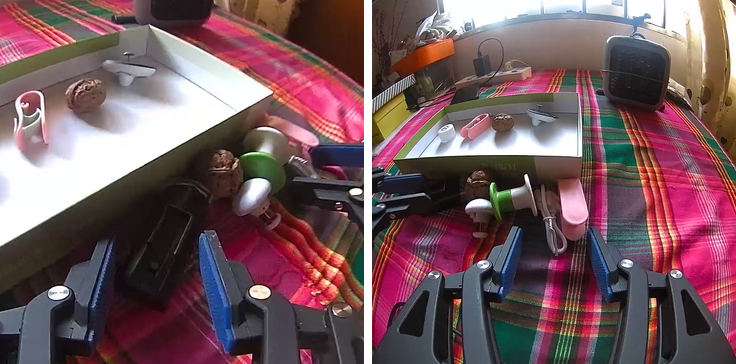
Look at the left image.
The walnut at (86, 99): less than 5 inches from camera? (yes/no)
No.
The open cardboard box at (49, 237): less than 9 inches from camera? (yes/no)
Yes.
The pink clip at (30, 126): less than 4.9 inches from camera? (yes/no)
No.
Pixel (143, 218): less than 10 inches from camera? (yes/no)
Yes.
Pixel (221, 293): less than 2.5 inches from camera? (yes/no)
No.
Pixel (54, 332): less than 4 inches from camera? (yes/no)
Yes.
